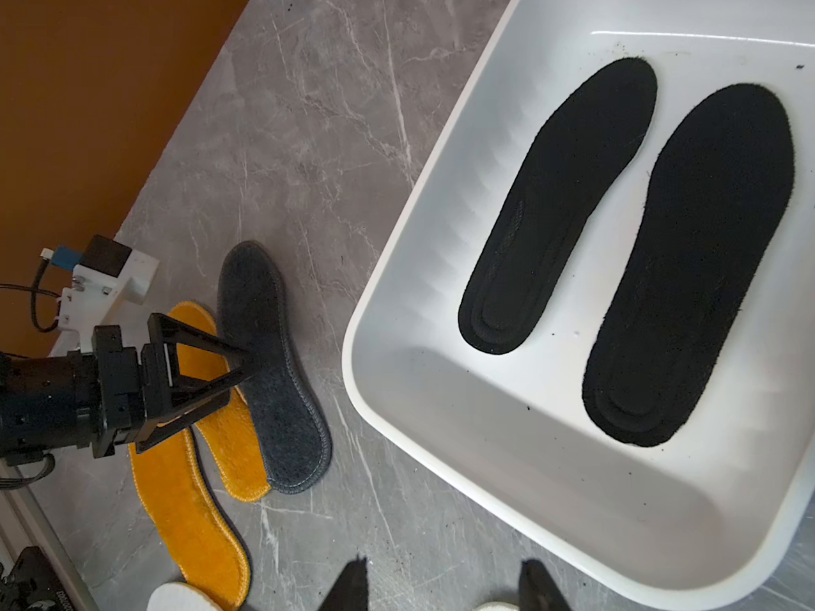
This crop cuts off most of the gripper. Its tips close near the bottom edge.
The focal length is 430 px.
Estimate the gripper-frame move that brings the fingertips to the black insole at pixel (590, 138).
10.7 centimeters to the right; 7.0 centimeters up; 28.8 centimeters forward.
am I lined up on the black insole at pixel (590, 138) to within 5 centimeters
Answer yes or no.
No.
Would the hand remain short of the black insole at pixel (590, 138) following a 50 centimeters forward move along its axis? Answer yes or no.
No.
